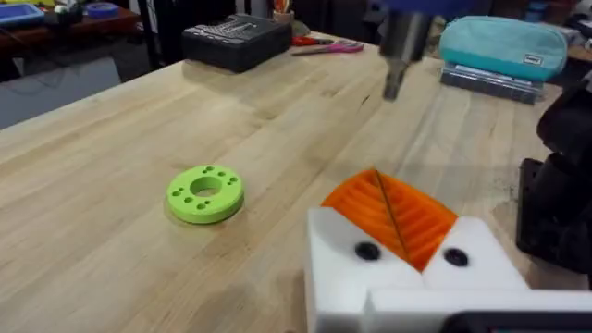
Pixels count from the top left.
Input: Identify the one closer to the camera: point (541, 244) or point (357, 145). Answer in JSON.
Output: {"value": "point (541, 244)"}
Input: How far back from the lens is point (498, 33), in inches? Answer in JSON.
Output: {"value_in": 27.5}
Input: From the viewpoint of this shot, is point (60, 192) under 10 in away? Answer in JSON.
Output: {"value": false}
